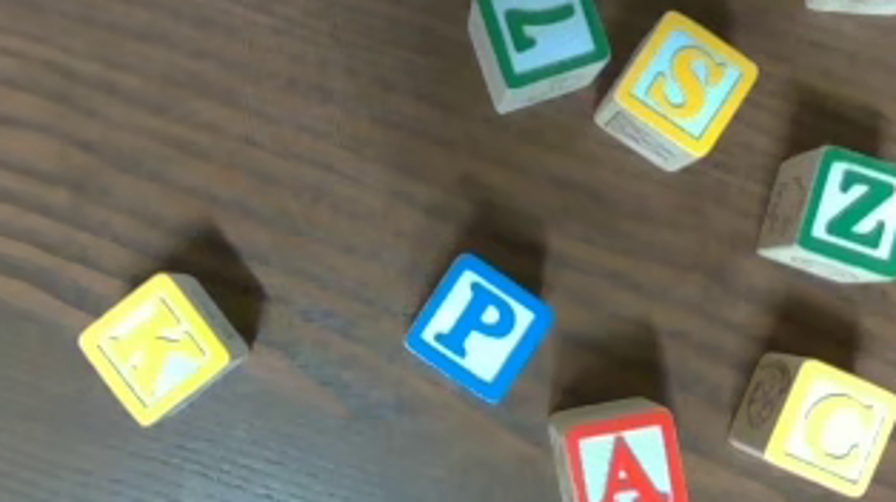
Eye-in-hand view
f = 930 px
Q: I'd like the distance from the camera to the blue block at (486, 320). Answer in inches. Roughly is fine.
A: 10 inches from the camera.
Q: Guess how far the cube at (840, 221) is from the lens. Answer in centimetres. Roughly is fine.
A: Approximately 25 centimetres.
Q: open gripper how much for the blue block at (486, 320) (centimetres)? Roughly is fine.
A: Looks like 3 centimetres.
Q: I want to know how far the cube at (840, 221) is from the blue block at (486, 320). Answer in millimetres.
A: Roughly 99 millimetres in a straight line.
